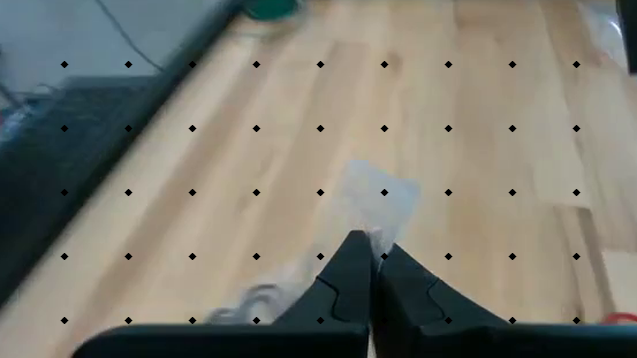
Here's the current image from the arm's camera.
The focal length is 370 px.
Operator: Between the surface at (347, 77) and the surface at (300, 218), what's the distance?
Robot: roughly 0.168 m
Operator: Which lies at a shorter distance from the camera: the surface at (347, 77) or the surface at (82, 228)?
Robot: the surface at (82, 228)
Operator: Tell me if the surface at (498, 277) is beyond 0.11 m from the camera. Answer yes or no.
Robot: yes
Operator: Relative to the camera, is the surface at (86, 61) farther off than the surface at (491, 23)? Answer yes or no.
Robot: yes
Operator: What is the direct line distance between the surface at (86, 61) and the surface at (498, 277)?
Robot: roughly 2.450 m
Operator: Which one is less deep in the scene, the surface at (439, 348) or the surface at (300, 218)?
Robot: the surface at (439, 348)
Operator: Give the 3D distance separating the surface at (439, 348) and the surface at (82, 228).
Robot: roughly 0.303 m
